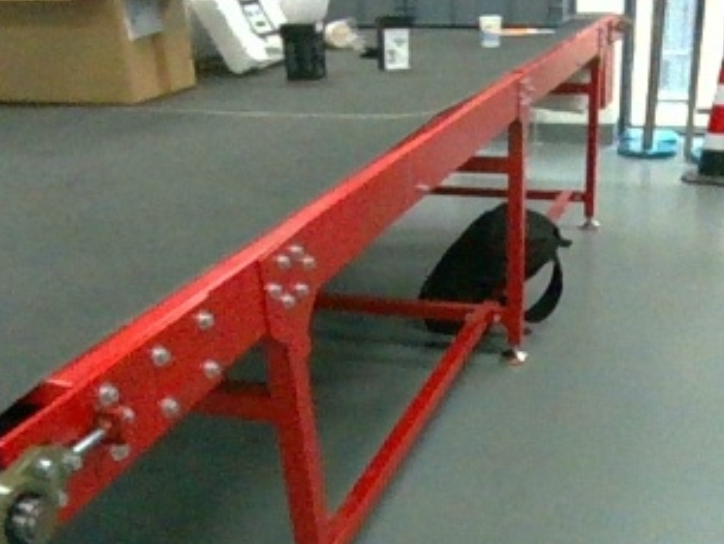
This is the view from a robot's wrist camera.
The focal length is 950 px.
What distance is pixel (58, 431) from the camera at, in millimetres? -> 796
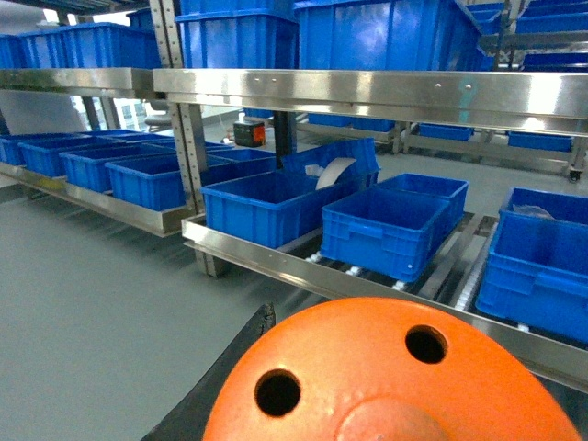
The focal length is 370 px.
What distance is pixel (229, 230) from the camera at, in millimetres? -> 1340
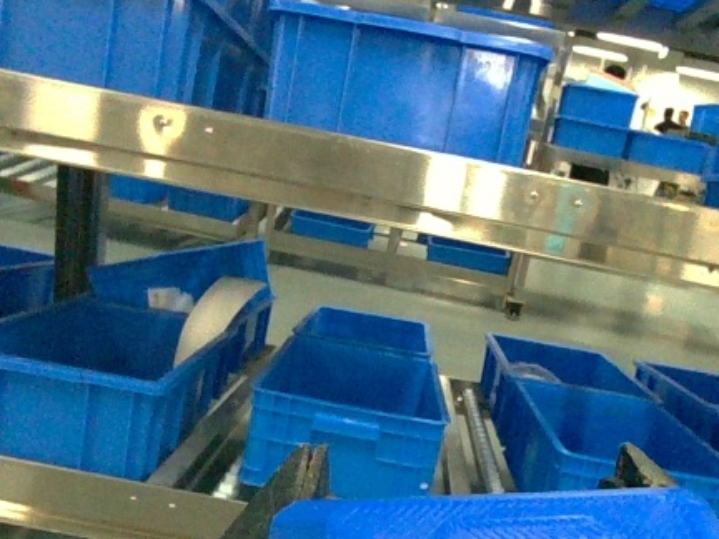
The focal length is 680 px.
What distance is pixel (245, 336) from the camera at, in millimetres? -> 1684
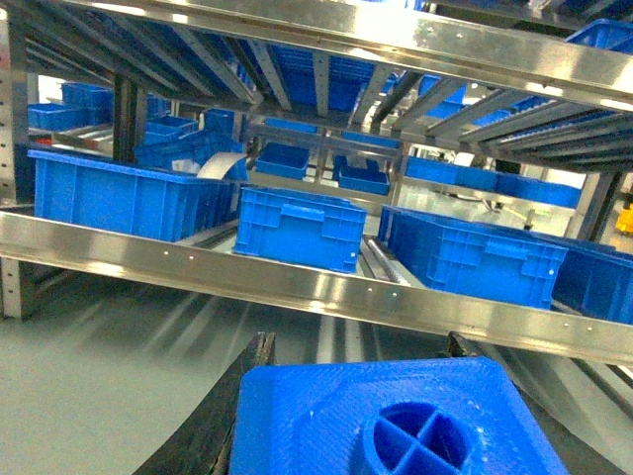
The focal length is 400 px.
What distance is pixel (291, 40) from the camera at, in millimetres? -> 783
